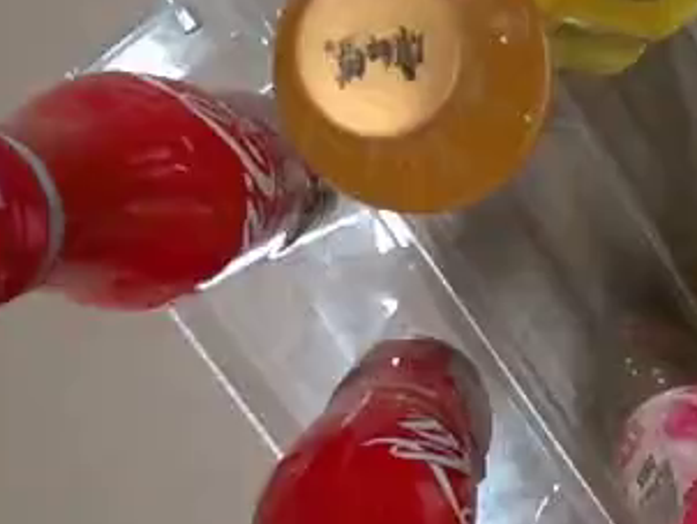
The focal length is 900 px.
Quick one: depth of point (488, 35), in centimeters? around 19 centimeters
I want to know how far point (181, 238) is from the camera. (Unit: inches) around 7 inches
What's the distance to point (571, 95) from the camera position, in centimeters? around 44 centimeters
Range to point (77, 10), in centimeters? around 48 centimeters
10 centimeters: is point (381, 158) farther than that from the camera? yep
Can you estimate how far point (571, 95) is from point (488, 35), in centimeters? around 26 centimeters
